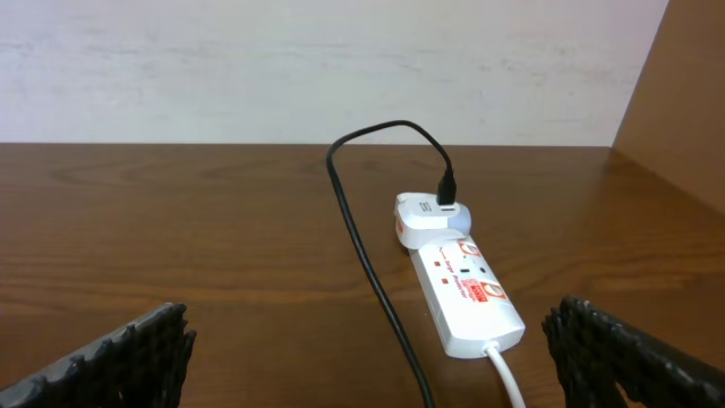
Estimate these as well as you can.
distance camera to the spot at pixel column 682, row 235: 43.5cm
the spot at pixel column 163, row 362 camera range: 9.3cm
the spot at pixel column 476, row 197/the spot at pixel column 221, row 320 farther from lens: The spot at pixel column 476, row 197
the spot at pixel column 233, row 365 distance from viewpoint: 26.7cm
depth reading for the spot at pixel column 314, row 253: 37.8cm
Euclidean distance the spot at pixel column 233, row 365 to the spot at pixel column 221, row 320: 4.6cm
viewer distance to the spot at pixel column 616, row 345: 7.1cm
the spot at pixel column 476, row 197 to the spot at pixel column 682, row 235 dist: 24.1cm
